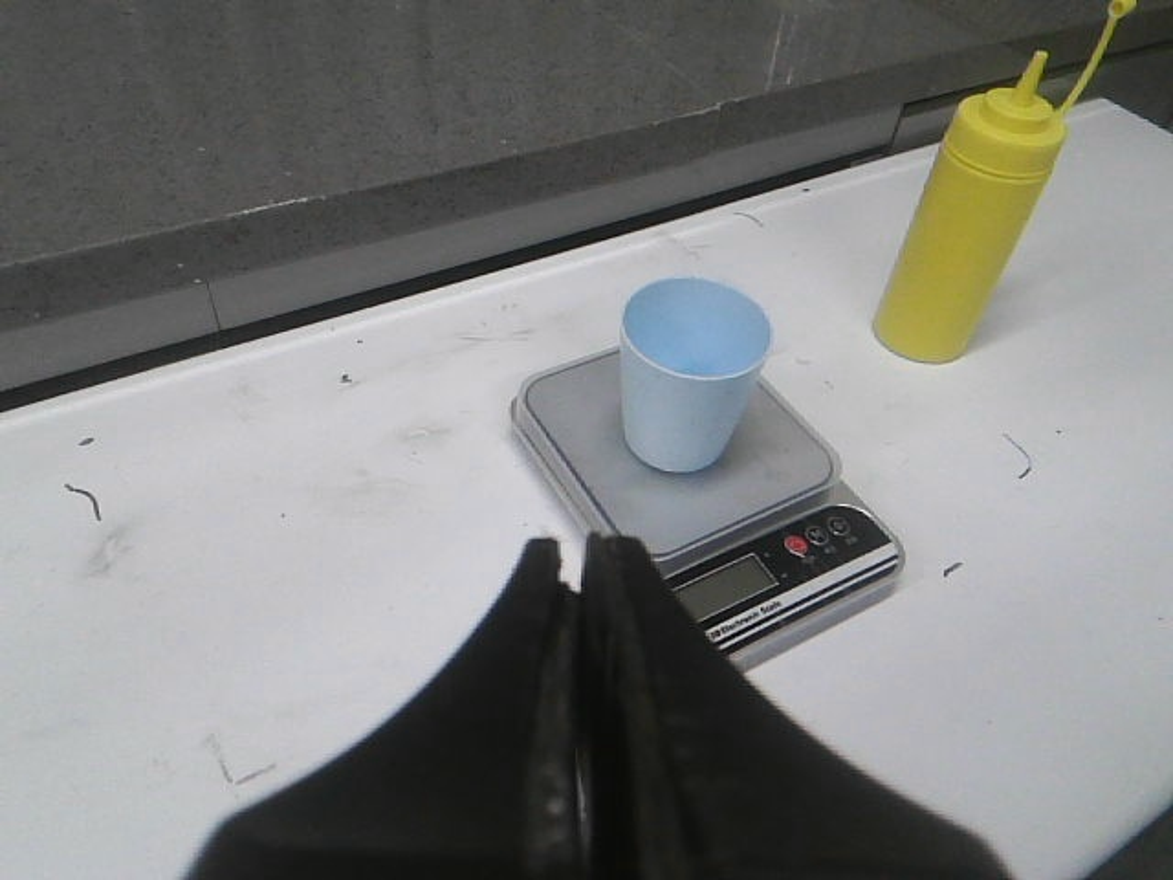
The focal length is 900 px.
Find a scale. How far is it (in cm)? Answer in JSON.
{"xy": [759, 539], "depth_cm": 46.7}
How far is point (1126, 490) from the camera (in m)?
0.528
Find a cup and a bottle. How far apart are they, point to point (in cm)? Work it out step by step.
Cup: pixel (693, 340), depth: about 47.7 cm
Bottle: pixel (1003, 138), depth: about 50.0 cm
Gap across the image: about 20.7 cm
Depth gap = 50.0 - 47.7 = 2.3 cm
Total distance = sqrt(gap across the image^2 + depth gap^2) = sqrt(20.7^2 + 2.3^2) = 20.8 cm
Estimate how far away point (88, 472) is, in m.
0.501
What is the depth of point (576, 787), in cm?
6.9
